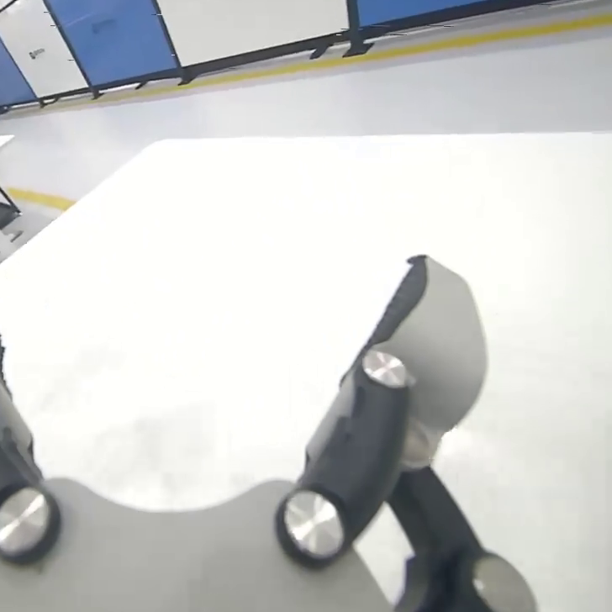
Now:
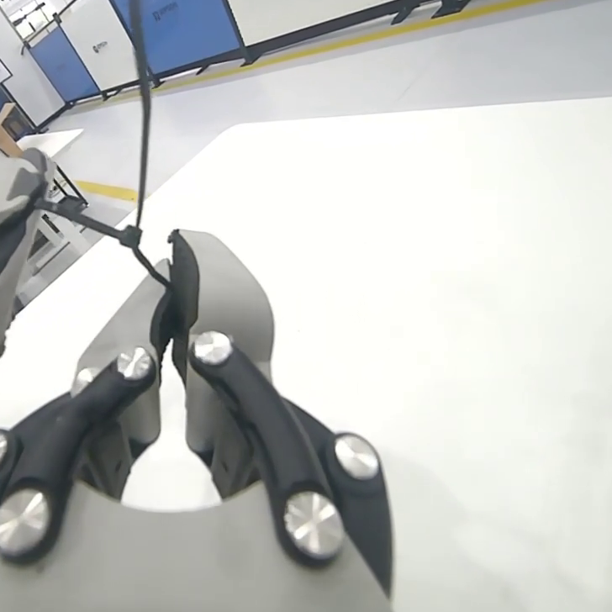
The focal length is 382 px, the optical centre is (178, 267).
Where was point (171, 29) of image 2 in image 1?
[109, 44]
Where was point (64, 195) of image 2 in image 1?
out of view
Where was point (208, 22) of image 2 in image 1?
[144, 40]
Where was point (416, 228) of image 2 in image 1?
[304, 237]
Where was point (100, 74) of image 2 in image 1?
[37, 81]
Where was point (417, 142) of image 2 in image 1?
[310, 163]
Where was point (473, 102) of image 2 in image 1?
[375, 133]
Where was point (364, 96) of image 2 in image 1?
[286, 121]
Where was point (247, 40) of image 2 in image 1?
[183, 61]
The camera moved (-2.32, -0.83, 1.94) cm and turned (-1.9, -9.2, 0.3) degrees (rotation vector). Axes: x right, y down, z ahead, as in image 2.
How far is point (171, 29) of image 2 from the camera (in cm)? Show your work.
In image 1: (109, 44)
Lens distortion: small
Without the rotation = (109, 44) rotated by (1.9, 9.2, -0.3) degrees = (169, 31)
Disparity in x = 169 − 171 = -2 px, too small to triangulate
Estimated depth ≈ 308.1 cm
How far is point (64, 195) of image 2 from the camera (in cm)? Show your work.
In image 1: out of view, so can't triangulate
Estimated depth ≈ 236.9 cm
